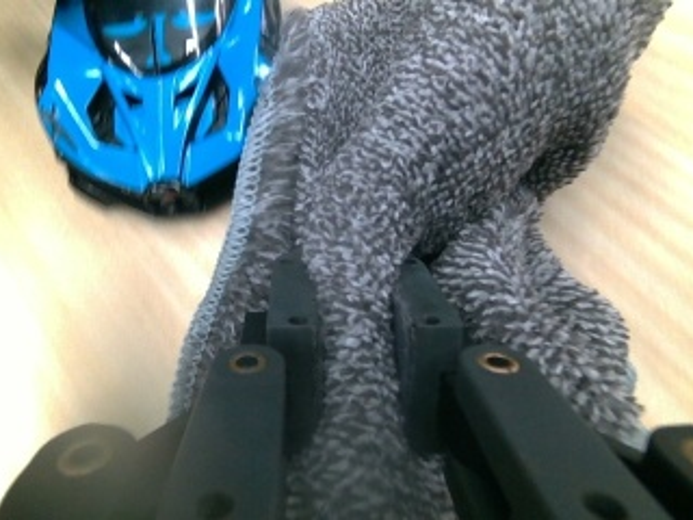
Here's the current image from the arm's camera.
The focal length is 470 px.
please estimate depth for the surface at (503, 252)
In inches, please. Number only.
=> 3.4
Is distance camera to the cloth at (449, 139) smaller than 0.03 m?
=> no
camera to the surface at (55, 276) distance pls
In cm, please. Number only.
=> 12.5
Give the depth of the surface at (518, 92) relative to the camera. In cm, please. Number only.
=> 8.4
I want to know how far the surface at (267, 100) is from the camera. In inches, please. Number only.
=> 4.0
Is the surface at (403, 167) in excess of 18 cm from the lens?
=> no
